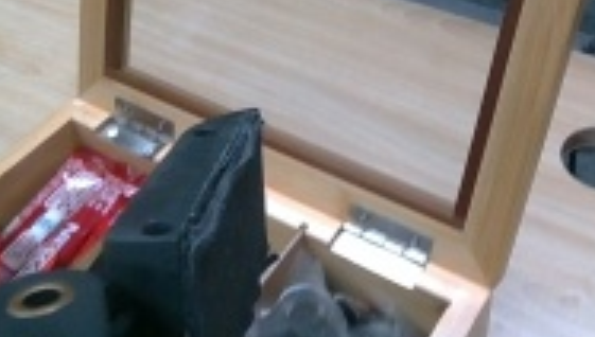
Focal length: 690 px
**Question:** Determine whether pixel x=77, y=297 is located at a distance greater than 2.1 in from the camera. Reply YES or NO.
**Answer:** YES.

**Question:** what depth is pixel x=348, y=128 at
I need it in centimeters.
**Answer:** 28.8 cm.

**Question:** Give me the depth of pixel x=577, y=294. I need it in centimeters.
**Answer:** 33.0 cm.

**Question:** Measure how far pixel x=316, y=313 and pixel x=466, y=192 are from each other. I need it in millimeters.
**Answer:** 72 mm.

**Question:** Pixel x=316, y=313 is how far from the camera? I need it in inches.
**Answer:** 10.5 in.

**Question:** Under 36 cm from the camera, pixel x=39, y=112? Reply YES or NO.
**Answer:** NO.

